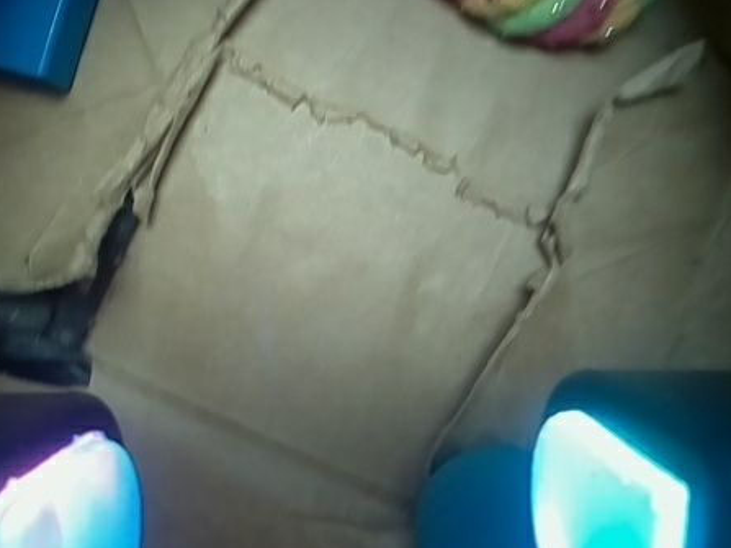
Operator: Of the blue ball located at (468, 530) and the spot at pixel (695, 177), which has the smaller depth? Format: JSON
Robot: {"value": "blue ball located at (468, 530)"}
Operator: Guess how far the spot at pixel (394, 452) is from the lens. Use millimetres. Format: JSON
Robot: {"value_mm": 157}
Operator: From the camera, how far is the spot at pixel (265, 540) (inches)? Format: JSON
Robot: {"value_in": 6.0}
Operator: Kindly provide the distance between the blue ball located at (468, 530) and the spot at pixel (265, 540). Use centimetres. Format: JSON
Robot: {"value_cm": 5.9}
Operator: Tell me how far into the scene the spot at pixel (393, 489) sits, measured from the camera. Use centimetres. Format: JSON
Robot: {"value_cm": 15.8}
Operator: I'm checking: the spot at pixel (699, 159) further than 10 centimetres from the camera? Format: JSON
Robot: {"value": true}
